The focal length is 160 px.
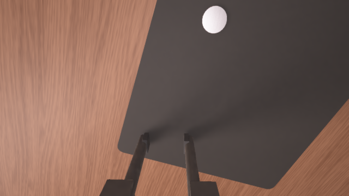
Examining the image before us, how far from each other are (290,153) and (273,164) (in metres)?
0.025

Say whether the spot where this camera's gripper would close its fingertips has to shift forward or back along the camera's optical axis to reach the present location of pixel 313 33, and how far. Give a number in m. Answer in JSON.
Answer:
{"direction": "back", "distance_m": 0.039}

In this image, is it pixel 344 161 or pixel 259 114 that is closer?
pixel 259 114

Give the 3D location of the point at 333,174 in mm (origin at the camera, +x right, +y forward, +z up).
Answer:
(214, 210, -103)

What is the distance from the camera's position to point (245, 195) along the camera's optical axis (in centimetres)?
22.2

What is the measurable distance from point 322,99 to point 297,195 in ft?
0.501

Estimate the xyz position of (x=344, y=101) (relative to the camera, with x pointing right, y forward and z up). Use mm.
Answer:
(183, 168, -4)

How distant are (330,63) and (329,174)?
0.159 metres

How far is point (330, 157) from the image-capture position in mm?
198

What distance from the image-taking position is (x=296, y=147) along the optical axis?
0.190m

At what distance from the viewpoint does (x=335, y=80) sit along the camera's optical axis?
0.519 feet

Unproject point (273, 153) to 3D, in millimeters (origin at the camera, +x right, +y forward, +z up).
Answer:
(122, 193, -70)

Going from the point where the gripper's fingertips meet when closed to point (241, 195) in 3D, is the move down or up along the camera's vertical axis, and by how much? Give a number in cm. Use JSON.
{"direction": "down", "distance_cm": 9.1}

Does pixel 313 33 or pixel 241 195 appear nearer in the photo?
pixel 313 33

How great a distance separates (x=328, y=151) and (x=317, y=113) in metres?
0.063

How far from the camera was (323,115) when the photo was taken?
0.174 m

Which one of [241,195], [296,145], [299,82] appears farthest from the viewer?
[241,195]

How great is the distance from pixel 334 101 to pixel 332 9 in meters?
0.094

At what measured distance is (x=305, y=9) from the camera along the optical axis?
133 millimetres

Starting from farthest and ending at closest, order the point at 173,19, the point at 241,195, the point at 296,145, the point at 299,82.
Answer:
1. the point at 241,195
2. the point at 296,145
3. the point at 299,82
4. the point at 173,19

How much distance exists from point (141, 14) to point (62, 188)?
9.49 inches

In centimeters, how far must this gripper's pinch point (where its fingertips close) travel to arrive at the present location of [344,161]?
23.4

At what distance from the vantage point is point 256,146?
0.619 feet

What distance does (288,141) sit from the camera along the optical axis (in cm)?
18.6

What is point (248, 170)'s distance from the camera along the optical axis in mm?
203

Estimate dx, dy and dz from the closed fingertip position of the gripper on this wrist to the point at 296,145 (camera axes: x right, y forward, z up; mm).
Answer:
(158, 10, -11)

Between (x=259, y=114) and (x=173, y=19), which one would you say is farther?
(x=259, y=114)
